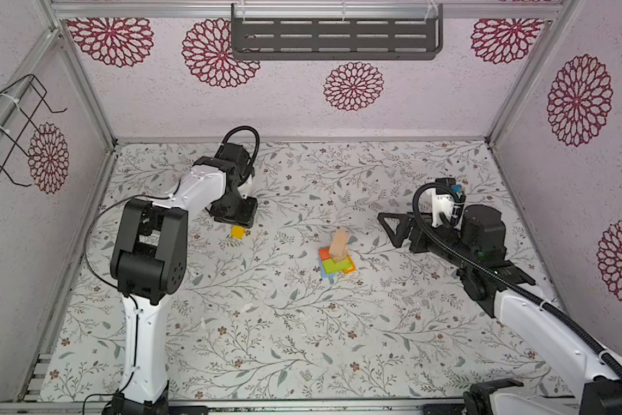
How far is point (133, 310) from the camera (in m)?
0.596
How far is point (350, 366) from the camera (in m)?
0.830
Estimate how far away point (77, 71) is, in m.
1.055
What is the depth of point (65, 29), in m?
0.984
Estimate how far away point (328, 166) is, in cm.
117.8
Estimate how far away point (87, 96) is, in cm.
112.0
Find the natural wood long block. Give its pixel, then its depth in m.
(338, 248), 0.890 m
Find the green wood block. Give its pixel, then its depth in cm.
(331, 266), 94.7 cm
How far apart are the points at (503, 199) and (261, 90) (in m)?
0.731
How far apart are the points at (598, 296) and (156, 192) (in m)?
1.083
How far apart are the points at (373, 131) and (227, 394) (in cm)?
84.7
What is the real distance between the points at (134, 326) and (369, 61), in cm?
86.6
